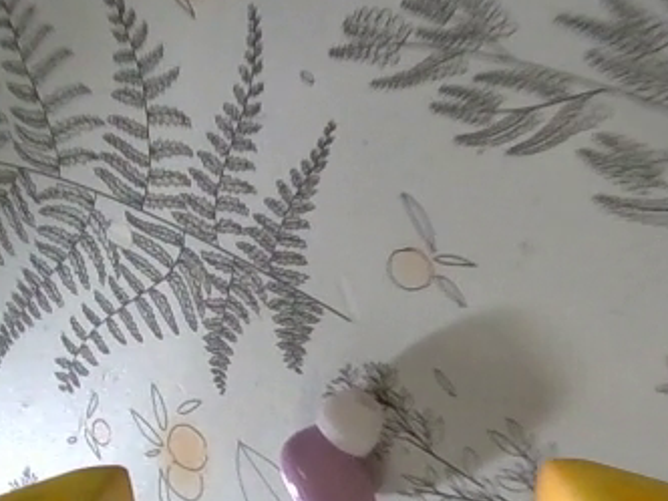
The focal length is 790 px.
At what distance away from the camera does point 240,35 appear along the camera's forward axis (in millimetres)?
153

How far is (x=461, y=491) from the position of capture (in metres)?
0.147

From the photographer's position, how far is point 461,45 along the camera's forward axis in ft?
0.441

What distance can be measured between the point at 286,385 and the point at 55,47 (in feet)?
0.301

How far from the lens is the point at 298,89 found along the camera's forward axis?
149 millimetres

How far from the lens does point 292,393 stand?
0.524 feet

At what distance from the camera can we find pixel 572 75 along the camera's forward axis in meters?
0.127

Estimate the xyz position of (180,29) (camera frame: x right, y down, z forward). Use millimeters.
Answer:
(-32, -46, 159)

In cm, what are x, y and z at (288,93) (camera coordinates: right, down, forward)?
(-0.9, -3.0, 15.0)

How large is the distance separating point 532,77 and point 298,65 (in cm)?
4.4

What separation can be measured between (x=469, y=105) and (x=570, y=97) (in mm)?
17

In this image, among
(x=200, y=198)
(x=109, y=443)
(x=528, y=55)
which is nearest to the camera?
(x=528, y=55)

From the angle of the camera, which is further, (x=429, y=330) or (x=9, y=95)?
(x=9, y=95)

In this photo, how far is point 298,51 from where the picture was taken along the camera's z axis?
5.83 inches

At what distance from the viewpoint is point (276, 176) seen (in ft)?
0.506

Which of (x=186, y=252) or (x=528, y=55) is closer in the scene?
(x=528, y=55)

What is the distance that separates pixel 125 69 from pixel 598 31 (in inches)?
3.83

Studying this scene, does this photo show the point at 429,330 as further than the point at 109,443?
No

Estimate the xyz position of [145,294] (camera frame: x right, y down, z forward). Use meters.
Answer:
(-0.041, 0.009, 0.173)

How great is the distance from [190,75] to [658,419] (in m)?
0.108

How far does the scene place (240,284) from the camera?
0.162 metres

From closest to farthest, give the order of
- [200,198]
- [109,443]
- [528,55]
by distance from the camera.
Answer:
[528,55] → [200,198] → [109,443]

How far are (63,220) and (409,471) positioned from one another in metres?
0.095
